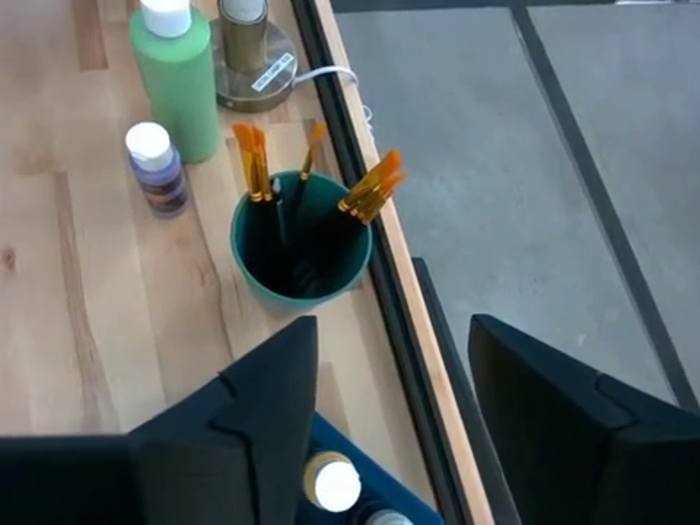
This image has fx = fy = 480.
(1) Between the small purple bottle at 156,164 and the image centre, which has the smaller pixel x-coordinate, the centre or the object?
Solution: the object
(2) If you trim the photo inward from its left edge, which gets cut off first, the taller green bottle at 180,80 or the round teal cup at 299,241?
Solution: the taller green bottle
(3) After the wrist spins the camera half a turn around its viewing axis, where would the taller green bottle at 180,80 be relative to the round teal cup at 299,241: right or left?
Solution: right
